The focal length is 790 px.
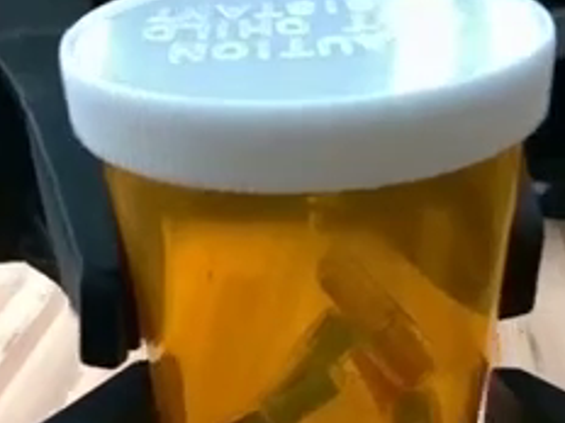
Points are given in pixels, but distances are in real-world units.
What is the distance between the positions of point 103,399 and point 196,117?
0.041 metres

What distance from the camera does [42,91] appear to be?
0.112 metres

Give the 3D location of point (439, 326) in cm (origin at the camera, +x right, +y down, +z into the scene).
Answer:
(1.5, 1.1, 7.8)

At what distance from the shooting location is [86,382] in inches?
19.14

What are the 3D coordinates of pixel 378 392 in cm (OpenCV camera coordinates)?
(1.0, 1.8, 7.8)

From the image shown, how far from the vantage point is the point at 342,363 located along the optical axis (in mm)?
76

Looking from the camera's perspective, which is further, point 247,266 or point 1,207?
point 1,207

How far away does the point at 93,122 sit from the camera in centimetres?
7.4

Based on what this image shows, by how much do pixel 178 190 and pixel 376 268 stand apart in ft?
0.063

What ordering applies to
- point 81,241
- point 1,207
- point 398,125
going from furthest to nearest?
point 1,207, point 81,241, point 398,125

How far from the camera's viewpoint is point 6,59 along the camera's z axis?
11.8cm

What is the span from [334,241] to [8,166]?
0.273ft

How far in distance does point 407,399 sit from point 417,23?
3.8cm

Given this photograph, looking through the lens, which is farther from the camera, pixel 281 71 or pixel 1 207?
pixel 1 207

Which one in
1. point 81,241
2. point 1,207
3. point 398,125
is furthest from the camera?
point 1,207

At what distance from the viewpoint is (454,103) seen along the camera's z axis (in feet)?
0.220

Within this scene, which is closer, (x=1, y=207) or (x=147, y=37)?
(x=147, y=37)

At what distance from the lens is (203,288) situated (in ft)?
0.247

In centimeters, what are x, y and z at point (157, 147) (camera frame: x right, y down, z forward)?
(-1.1, -0.6, 7.0)

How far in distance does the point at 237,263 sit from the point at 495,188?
2.5 centimetres

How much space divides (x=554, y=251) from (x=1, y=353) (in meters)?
0.398

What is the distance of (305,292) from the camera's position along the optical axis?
0.073 meters

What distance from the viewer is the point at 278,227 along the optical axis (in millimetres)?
70
